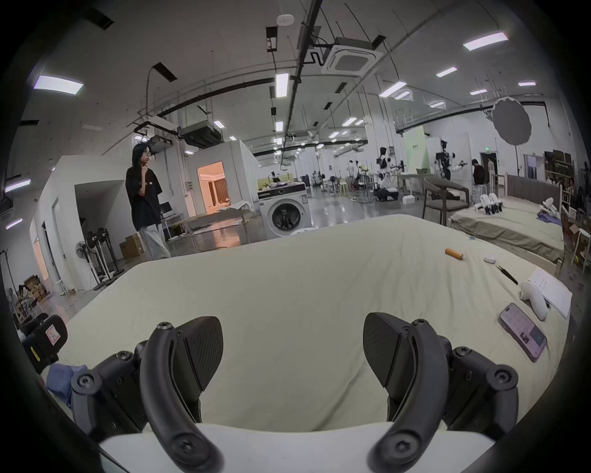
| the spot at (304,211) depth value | 213 cm |
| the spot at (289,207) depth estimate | 218 cm |
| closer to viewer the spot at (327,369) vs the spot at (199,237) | The spot at (327,369) |
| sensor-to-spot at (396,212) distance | 323 cm |
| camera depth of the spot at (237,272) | 67 cm |
